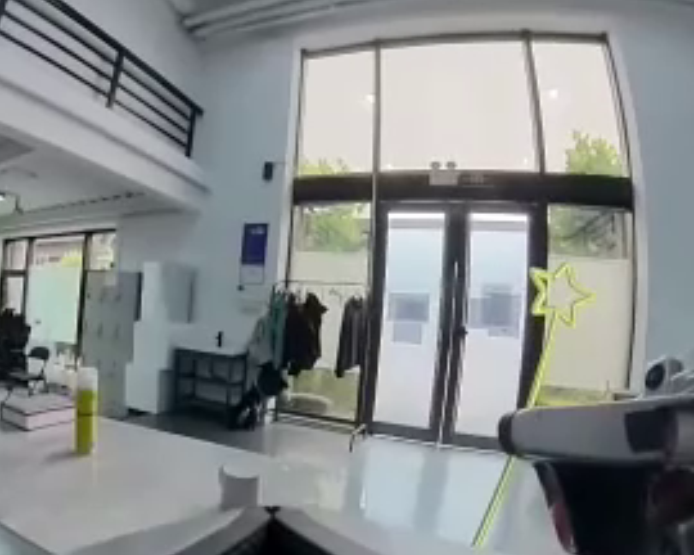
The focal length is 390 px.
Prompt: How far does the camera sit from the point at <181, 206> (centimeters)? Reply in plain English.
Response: In this image, the depth of the point at <181, 206> is roughly 412 cm.

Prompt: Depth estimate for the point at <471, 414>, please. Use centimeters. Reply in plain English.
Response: From the viewpoint of this photo, the point at <471, 414> is 371 cm away.

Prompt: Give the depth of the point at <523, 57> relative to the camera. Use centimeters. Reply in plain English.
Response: The camera sees the point at <523, 57> at a depth of 403 cm.

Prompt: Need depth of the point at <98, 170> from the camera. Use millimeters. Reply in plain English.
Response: In camera coordinates, the point at <98, 170> has a depth of 2955 mm.

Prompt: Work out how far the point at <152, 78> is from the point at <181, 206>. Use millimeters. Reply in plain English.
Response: The distance of the point at <152, 78> from the point at <181, 206> is about 1460 mm.

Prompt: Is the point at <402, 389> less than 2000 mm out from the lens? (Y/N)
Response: N.

